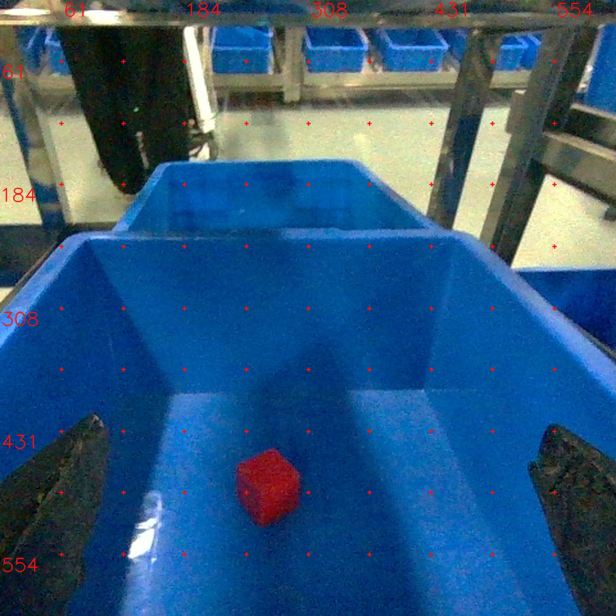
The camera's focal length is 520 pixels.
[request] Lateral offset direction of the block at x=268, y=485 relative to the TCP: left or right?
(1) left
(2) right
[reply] (1)
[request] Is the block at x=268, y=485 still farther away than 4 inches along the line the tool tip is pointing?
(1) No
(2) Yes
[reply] (2)
